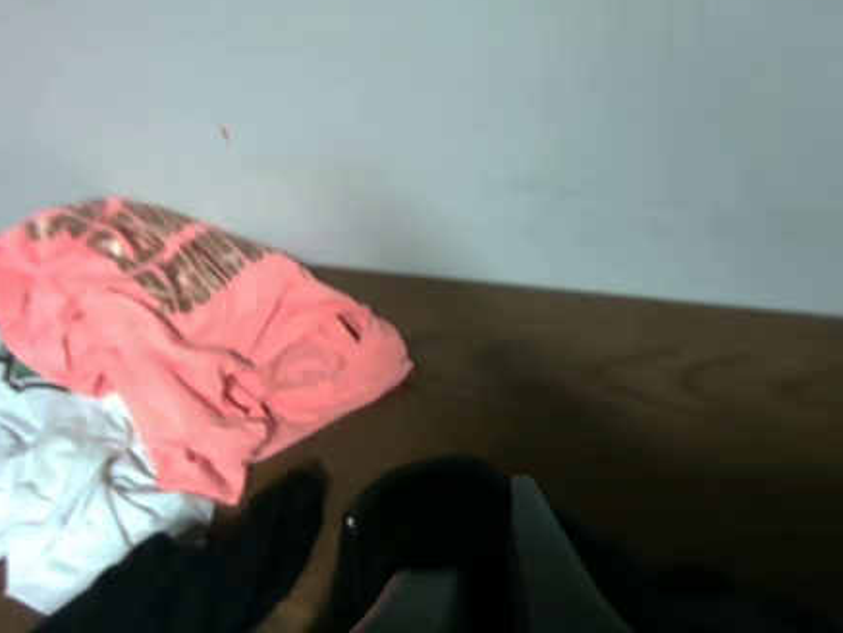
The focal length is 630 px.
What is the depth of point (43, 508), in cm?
47.4
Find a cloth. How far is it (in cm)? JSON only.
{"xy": [37, 496], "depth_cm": 47.5}
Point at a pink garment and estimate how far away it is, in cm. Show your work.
Location: (153, 311)
Edge pixels: (57, 209), (308, 435)
Size in pixels = √((308 − 57)² + (435 − 209)²) = 338 px
True size ≈ 31.9 cm
Depth = focal length × true size / size in pixels = 630 × 31.9 / 338 = 59.5 cm
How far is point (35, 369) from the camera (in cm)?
55.2
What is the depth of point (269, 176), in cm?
59.1
